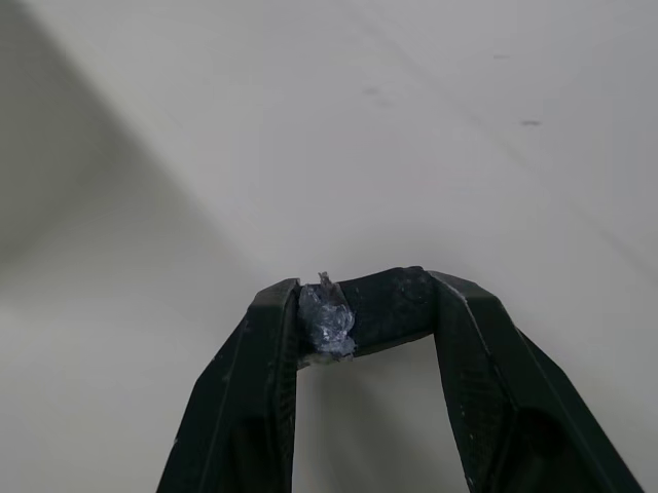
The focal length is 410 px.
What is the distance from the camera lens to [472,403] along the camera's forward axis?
69mm

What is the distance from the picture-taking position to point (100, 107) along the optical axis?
0.151 meters

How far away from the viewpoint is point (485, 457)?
65 mm

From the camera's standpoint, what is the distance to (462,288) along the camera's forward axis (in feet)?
0.274

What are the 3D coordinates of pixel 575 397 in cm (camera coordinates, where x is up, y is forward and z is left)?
(-2.3, 6.1, -3.8)

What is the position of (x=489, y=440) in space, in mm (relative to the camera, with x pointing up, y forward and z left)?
(-31, 64, -26)

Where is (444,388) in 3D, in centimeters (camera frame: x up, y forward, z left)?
(-3.0, 8.5, -2.5)

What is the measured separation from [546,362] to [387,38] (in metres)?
0.162

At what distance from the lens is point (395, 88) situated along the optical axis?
170mm

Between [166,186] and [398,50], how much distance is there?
117 millimetres

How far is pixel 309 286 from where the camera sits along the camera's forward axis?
9.2 centimetres

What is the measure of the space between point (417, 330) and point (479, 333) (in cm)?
2.1

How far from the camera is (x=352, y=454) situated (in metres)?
0.093

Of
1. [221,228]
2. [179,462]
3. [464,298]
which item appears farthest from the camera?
[221,228]

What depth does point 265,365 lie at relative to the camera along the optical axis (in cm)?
6.5

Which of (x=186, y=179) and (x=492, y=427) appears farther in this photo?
(x=186, y=179)

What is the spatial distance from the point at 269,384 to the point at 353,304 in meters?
0.031

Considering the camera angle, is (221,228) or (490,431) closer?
(490,431)

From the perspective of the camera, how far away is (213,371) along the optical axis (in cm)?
6.7

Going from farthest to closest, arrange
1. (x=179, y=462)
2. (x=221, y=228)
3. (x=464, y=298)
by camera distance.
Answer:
(x=221, y=228)
(x=464, y=298)
(x=179, y=462)

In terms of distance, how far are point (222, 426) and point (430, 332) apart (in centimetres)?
5.0

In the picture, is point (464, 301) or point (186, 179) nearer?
point (464, 301)
